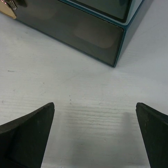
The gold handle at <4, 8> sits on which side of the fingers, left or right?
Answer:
left
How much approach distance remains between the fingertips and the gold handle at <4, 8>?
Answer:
4.5 inches
